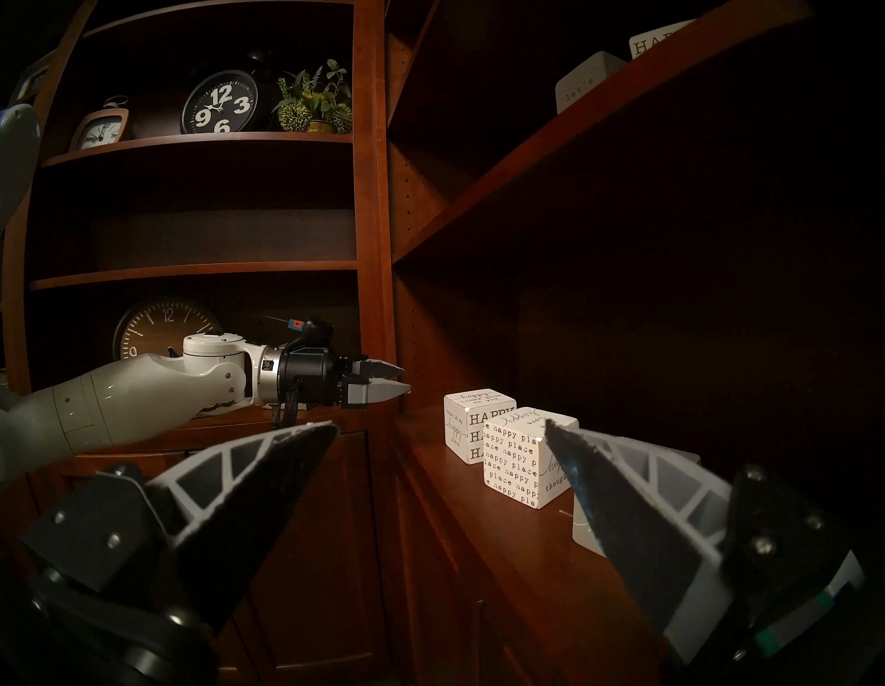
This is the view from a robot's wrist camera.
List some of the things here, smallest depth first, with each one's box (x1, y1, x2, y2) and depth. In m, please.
white cube with text: [555, 51, 626, 114]; 0.306 m
white cube with text: [483, 407, 579, 509]; 0.334 m
white cube with text: [444, 389, 517, 464]; 0.425 m
round brown clock: [113, 297, 221, 360]; 0.633 m
round black clock: [180, 70, 259, 134]; 0.678 m
green potted plant: [273, 59, 353, 134]; 0.680 m

